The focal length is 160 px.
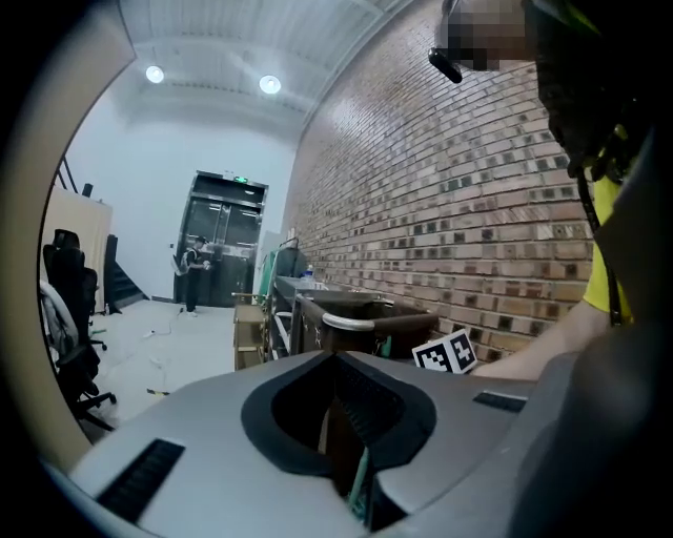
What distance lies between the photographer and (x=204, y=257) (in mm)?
3286

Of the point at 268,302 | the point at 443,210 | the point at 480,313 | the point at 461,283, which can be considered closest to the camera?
the point at 480,313

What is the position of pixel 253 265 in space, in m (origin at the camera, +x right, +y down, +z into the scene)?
(-2.207, -0.105, 3.911)

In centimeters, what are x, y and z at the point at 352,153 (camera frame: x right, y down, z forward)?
(14.6, -110.0, 131.0)

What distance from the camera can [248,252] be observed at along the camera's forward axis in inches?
150.38

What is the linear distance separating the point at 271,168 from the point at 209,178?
5.452 feet

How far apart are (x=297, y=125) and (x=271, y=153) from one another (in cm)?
139.8

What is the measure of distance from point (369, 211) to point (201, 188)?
4433 millimetres

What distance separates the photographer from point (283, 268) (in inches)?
66.25

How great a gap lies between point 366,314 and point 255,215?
418.7 cm

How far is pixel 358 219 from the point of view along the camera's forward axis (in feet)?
3.81

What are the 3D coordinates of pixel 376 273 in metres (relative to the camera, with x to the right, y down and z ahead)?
(0.240, 0.027, 0.947)

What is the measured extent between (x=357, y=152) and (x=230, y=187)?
3.75 meters

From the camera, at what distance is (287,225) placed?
333.6 cm

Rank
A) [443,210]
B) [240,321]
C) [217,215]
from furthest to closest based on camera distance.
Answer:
[217,215], [240,321], [443,210]

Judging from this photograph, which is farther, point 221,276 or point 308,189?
point 221,276

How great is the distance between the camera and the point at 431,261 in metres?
0.66

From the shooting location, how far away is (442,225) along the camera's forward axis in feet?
2.03

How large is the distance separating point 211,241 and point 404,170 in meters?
4.35

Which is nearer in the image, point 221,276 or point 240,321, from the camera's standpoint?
point 240,321

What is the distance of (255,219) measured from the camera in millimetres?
3801

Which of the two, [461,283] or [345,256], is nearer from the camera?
[461,283]

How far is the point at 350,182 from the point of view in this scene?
129.5 centimetres
